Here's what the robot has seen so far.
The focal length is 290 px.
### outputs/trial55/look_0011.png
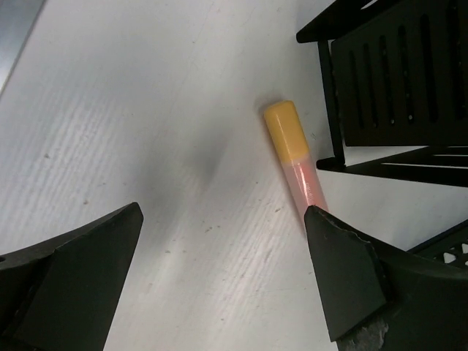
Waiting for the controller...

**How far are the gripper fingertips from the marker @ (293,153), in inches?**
3.2

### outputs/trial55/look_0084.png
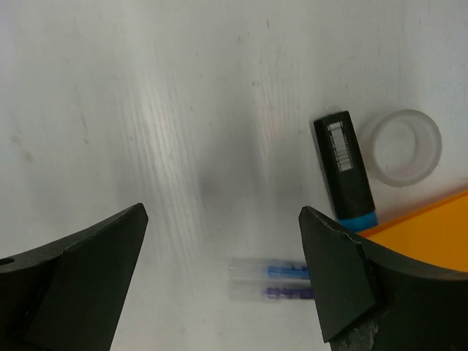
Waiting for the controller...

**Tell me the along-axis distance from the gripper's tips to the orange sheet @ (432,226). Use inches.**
0.8

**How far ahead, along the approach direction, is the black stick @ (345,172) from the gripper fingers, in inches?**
1.8

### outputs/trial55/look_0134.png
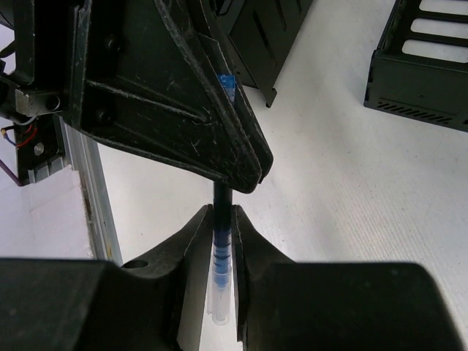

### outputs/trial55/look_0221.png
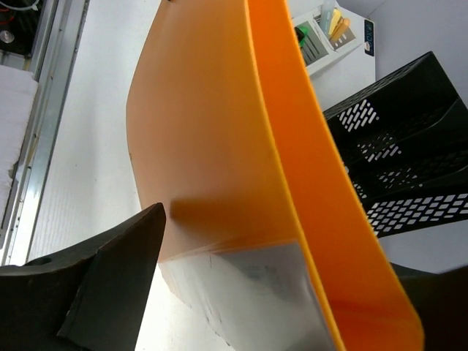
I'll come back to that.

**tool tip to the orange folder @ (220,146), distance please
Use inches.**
2.3

